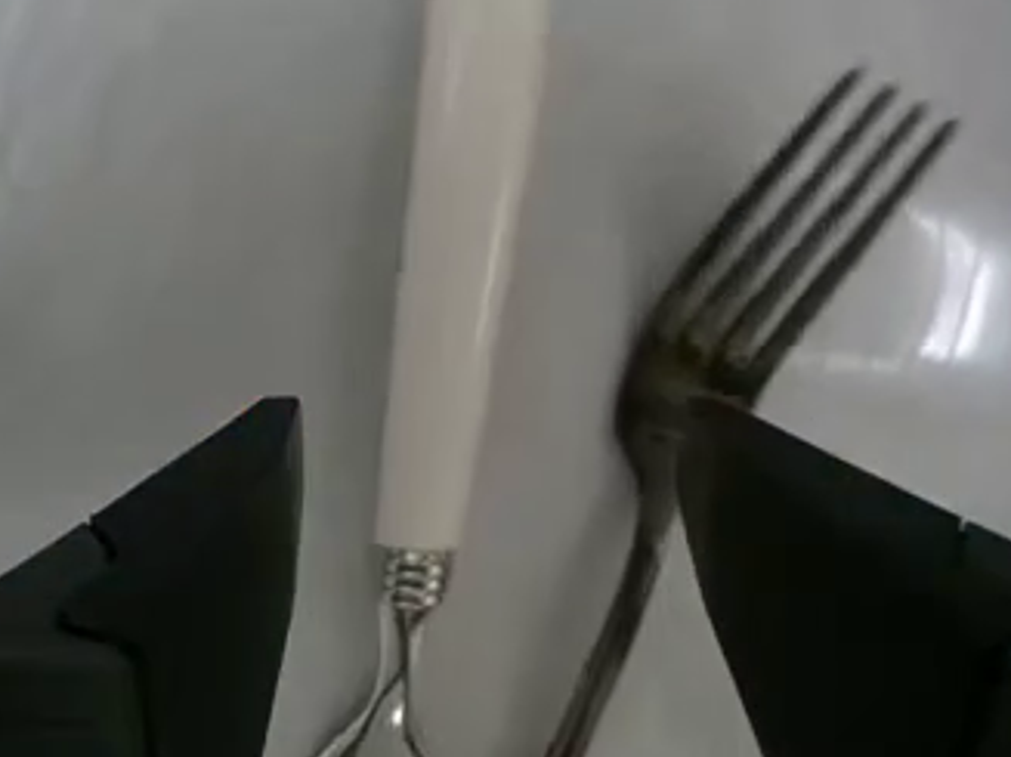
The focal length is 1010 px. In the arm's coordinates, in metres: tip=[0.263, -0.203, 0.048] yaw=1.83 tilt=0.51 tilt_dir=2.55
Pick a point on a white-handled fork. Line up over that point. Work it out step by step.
White-handled fork: at (452, 261)
Where the gripper would land: (298, 372)
Offset right in the image ≈ 0.021 m
Offset up in the image ≈ 0.020 m
Image right, in the arm's axes = (cos(yaw), sin(yaw)) = (cos(1.83), sin(1.83)) = (-0.256, 0.967)
Image up, in the arm's axes = (-sin(yaw), cos(yaw)) = (-0.967, -0.256)
Move = offset right × image right + offset up × image up = 0.021 × (-0.256, 0.967) + 0.020 × (-0.967, -0.256) = (-0.025, 0.015) m
Target = tip + move = (0.263, -0.203) + (-0.025, 0.015) = (0.238, -0.188) m
Distance to move = √((-0.025)² + 0.015²) = 0.029 m
Lined up before moving (within 0.02 m)? 0.029 ≥ 0.02, so no
